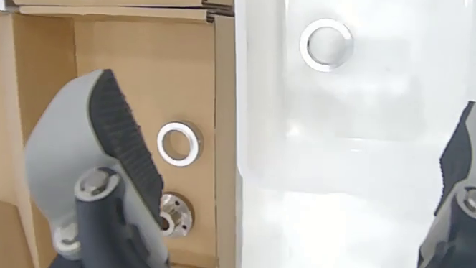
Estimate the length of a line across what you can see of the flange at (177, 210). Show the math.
True size ≈ 4.8 cm
Edges: (177, 195), (177, 236)
Size in the image = 236 - 195 = 41 px
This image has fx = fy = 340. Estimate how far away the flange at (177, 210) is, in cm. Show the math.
Distance from the camera = focal length · true size / size in the image = 340 · 4.8 / 41 = 39.8 cm
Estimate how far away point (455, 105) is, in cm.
31.8
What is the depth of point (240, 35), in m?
0.258
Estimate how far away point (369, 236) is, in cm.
35.7
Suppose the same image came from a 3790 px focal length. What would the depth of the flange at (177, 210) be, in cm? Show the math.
Distance from the camera = focal length · true size / size in the image = 3790 · 4.8 / 41 = 443.7 cm
